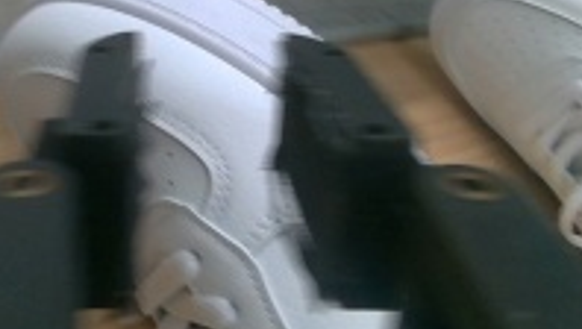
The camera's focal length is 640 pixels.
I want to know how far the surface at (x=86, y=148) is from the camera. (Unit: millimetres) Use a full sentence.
The depth of the surface at (x=86, y=148) is 80 millimetres.
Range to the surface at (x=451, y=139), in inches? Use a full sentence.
The surface at (x=451, y=139) lies at roughly 15.3 inches from the camera.
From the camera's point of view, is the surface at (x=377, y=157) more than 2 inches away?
Yes
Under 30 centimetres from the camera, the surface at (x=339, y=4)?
No
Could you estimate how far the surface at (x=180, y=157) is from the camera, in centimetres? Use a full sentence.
The surface at (x=180, y=157) appears at a camera distance of 17.9 centimetres.
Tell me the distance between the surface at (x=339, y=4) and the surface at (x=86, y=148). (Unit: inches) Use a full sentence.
The Euclidean distance from the surface at (x=339, y=4) to the surface at (x=86, y=148) measures 14.6 inches.
